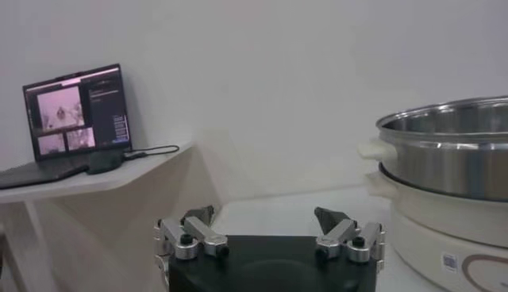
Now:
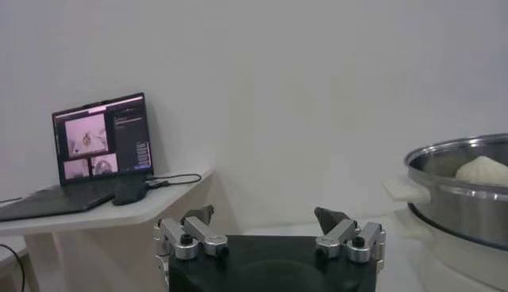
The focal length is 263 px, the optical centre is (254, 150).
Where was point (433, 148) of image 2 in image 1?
[406, 114]
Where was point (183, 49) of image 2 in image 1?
[160, 18]
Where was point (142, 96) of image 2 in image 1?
[118, 67]
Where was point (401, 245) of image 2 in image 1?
[375, 211]
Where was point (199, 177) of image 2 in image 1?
[177, 148]
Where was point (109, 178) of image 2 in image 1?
[86, 153]
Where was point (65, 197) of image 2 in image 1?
[39, 170]
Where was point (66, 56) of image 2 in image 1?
[33, 24]
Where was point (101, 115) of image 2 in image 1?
[76, 88]
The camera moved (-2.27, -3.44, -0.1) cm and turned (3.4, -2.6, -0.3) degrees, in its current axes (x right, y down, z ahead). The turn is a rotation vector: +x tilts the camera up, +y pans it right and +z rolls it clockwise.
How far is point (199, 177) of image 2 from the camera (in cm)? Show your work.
Match in image 1: (177, 148)
Lens distortion: small
Corrected for the turn = (177, 148) rotated by (-3.4, 2.6, 0.3) degrees = (190, 163)
Parallax in y = 163 - 177 = -14 px
Pixels from centre = 163 - 150 = 13 px
Depth = (focal length × move down - pixels from centre × move ahead) / parallax = (263 × (-3.44) - 13 × (-0.1)) / (-14) = (-904.72 - (-1.3)) / (-14) = -903.42 / (-14) = 64.5 cm
